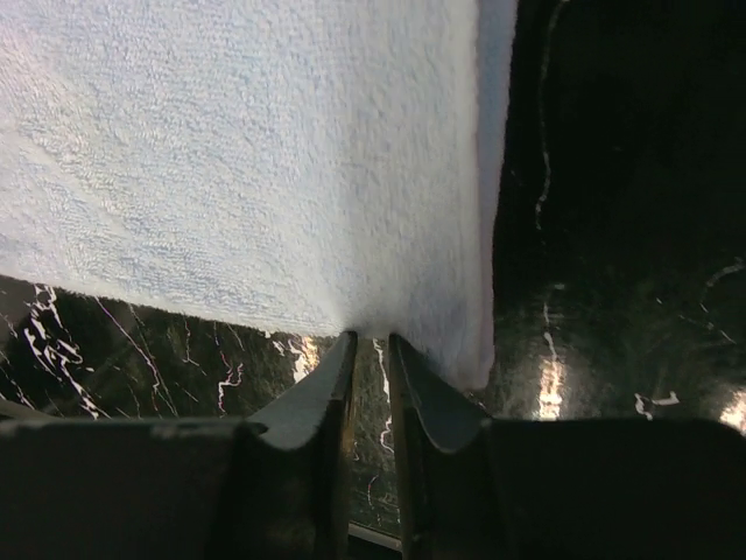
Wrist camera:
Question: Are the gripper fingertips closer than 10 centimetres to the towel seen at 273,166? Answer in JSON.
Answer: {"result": true}

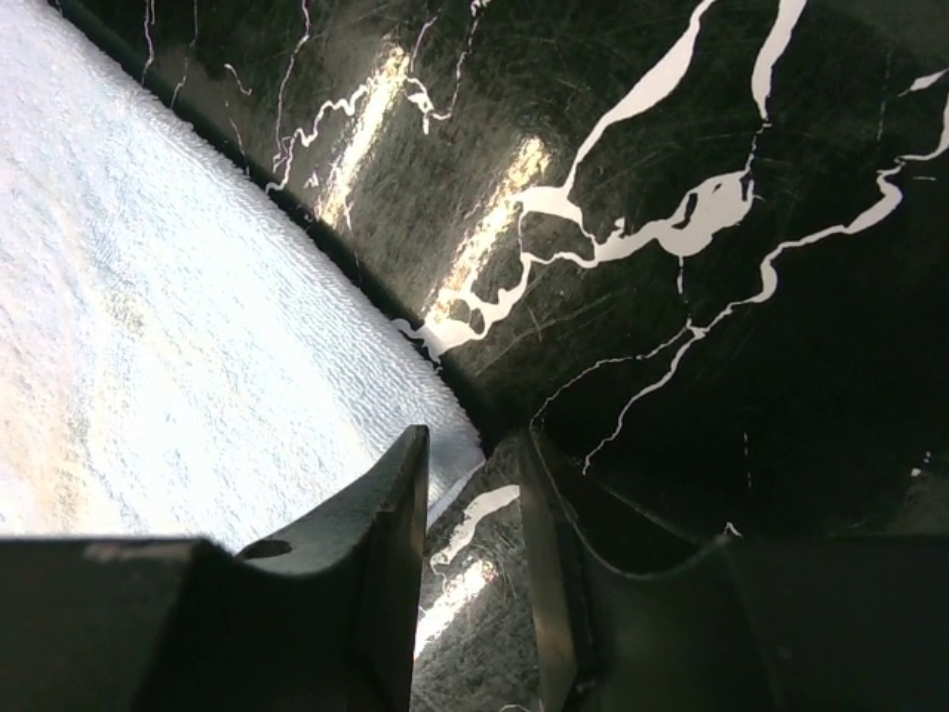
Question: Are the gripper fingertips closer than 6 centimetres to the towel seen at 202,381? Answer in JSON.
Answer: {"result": false}

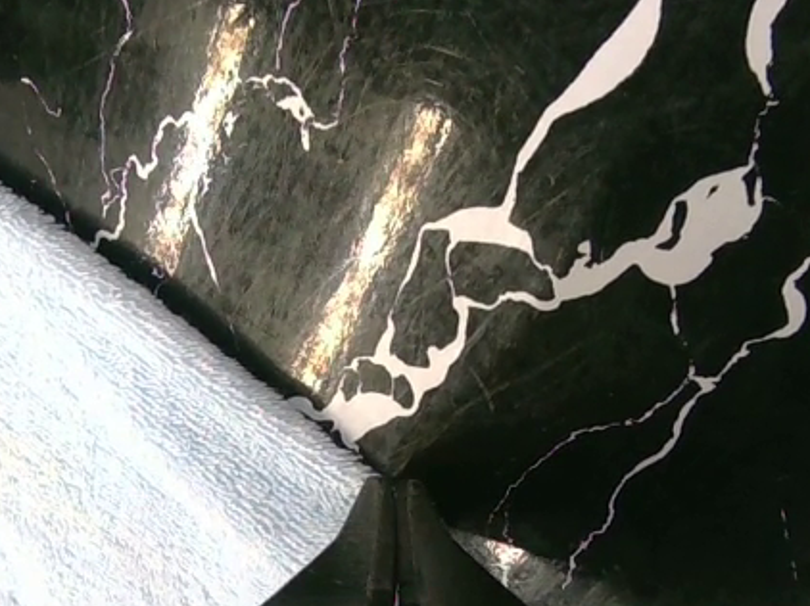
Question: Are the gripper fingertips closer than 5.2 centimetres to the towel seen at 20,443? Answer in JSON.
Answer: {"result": false}

